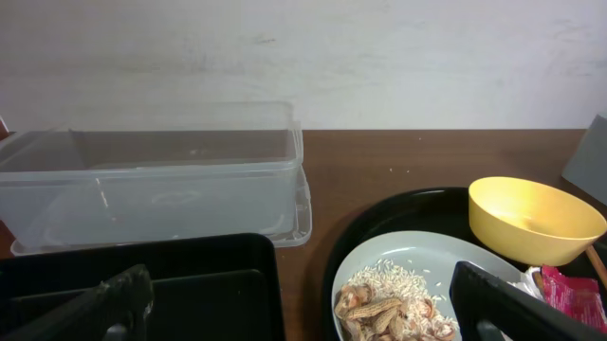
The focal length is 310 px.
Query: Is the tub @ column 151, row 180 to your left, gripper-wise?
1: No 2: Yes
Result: 2
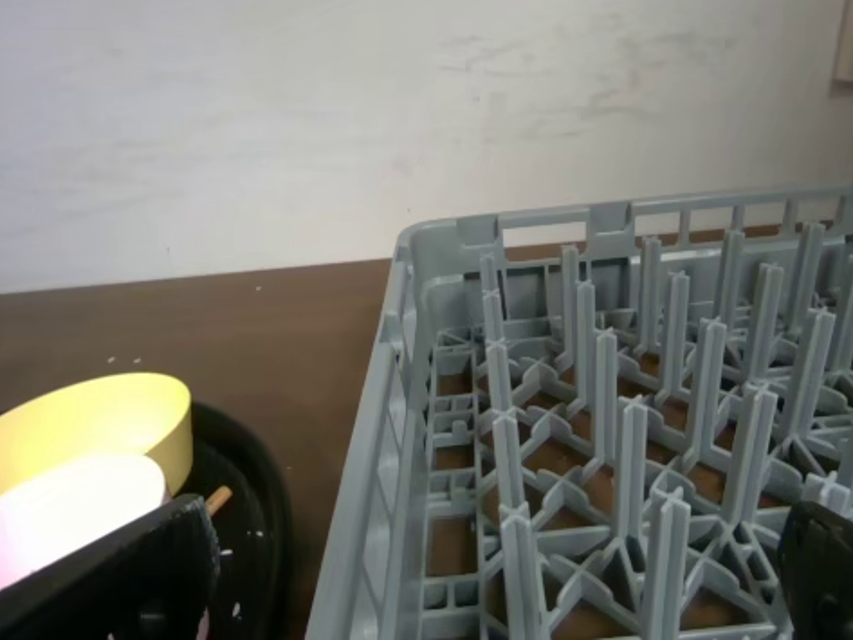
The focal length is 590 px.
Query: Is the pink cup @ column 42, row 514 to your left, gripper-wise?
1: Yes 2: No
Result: 1
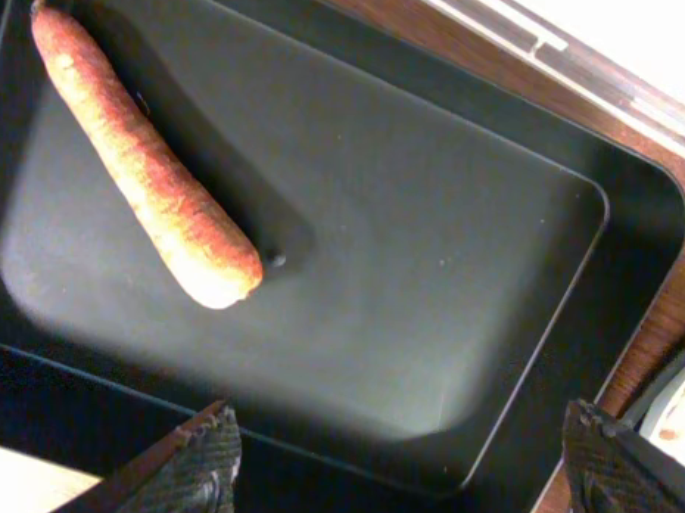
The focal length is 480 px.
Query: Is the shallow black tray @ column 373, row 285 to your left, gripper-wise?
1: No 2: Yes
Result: 2
